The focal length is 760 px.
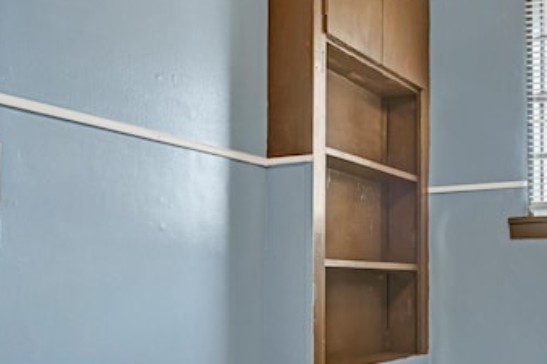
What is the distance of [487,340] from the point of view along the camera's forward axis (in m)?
2.52

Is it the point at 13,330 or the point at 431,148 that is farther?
the point at 431,148

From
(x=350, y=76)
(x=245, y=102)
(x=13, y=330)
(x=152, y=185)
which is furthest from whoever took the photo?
(x=350, y=76)

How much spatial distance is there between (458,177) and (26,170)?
1.59 meters

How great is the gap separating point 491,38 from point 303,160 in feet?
3.26

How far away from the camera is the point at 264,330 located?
211 cm

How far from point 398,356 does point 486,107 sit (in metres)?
0.92

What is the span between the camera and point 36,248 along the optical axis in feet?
5.09

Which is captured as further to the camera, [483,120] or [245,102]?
[483,120]

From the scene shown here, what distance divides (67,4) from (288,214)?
2.59 ft

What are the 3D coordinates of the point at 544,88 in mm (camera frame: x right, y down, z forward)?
(927, -323, 2539)

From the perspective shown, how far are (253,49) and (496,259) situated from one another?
109 centimetres

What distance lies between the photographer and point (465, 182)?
8.65 ft

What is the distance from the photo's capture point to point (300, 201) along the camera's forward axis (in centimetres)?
208

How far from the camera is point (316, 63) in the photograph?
84.1 inches

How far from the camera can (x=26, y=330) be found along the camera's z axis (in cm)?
152

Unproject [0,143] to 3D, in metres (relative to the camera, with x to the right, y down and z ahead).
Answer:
(-0.51, -0.07, 1.51)

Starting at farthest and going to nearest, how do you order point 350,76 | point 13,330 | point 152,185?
point 350,76, point 152,185, point 13,330

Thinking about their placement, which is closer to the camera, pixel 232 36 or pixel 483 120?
pixel 232 36

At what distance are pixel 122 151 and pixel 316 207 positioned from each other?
22.6 inches

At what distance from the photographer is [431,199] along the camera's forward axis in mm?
2698

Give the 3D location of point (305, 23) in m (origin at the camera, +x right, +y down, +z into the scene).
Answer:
(0.09, -0.44, 2.15)

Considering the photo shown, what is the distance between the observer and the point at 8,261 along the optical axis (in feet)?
4.91
